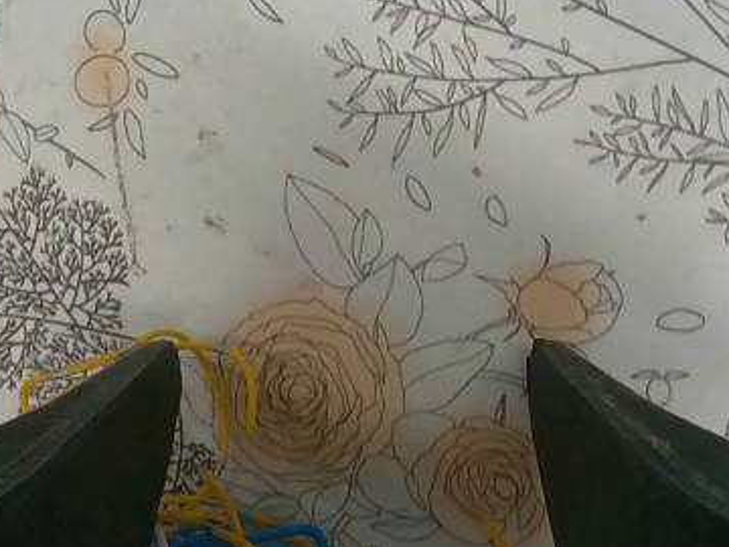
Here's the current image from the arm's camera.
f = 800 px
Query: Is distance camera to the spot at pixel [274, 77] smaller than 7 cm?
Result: No.
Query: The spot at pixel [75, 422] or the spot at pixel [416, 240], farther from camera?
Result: spot at pixel [416, 240]
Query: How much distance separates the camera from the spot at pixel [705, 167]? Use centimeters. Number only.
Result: 14.4
